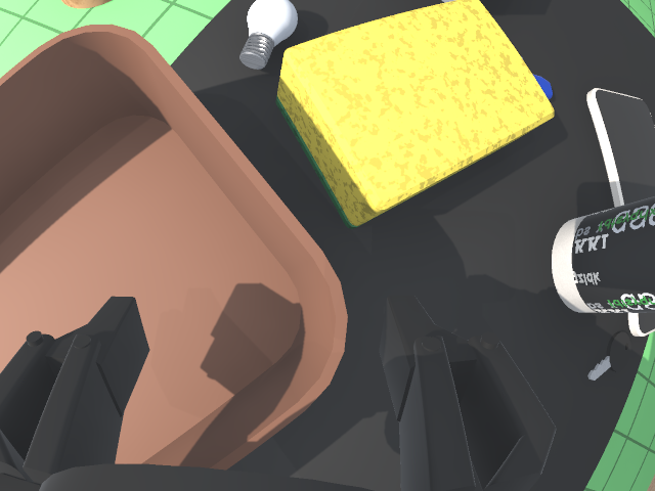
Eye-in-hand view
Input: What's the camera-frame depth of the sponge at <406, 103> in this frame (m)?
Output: 0.128
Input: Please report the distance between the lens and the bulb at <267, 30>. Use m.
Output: 0.144
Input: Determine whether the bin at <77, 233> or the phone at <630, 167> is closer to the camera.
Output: bin
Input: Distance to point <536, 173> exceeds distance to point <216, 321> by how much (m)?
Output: 0.043
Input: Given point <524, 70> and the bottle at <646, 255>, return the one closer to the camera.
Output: bottle at <646, 255>
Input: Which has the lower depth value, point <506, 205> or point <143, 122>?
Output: point <143, 122>
